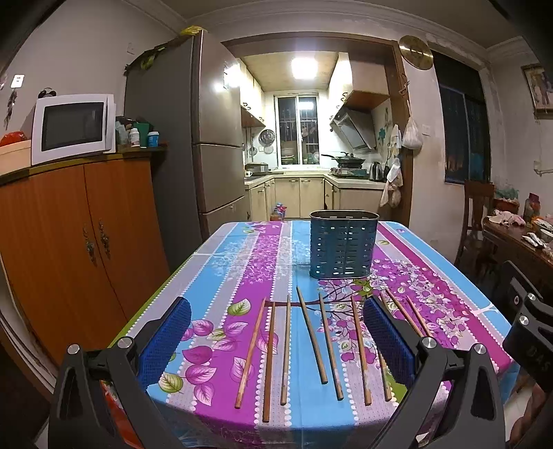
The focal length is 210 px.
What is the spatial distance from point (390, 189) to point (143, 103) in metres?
1.913

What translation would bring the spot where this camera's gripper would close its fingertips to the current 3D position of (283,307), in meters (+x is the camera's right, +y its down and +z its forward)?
(0.014, 0.102, 0.259)

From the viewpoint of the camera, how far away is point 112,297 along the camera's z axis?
66.2 cm

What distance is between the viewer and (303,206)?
3402 mm

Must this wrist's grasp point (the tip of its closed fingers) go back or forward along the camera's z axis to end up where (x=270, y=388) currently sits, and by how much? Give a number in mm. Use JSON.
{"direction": "forward", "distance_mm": 94}

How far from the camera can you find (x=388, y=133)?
171.9 centimetres

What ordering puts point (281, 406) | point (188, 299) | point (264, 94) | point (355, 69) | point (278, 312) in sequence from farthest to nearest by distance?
point (264, 94)
point (355, 69)
point (188, 299)
point (278, 312)
point (281, 406)

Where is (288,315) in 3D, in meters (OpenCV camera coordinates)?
(0.023, 0.143, 0.361)

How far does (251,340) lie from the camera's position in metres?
0.311

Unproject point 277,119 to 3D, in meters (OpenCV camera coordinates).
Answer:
(0.029, -2.083, 3.436)

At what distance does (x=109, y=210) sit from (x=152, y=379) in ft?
2.883

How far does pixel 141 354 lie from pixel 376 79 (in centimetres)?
223.0

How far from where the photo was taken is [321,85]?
9.378ft

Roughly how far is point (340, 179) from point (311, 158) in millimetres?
1675

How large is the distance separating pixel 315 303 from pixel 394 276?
0.222 m

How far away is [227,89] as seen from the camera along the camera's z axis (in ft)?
3.533

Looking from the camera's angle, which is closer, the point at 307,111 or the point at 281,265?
the point at 281,265

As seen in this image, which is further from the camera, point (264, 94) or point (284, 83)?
point (264, 94)

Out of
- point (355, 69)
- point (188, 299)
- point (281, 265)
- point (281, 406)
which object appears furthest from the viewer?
point (355, 69)

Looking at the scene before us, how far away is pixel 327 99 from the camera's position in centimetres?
315.6

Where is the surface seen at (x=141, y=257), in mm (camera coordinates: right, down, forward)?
(-642, 107, 868)

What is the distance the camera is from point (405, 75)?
3.669 ft

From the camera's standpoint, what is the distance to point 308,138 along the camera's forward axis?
3.566m

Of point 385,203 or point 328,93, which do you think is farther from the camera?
point 328,93

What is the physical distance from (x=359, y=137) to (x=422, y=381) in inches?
109.41

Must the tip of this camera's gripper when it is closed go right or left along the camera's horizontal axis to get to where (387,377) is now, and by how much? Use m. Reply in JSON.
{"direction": "right", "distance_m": 0.154}

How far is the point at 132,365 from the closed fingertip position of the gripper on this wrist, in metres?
0.094
